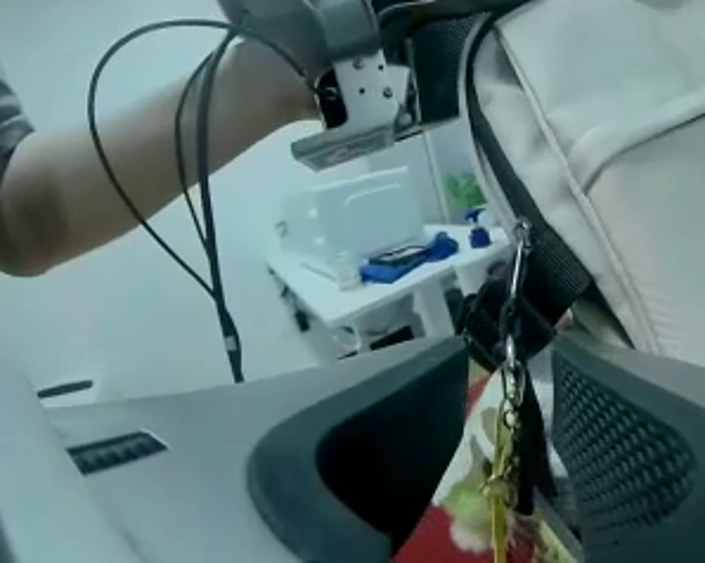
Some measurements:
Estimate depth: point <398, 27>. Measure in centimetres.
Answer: Roughly 17.5 cm.
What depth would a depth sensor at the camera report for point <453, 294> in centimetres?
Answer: Maybe 109.2 cm.
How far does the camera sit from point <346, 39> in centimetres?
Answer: Looks like 16.1 cm.
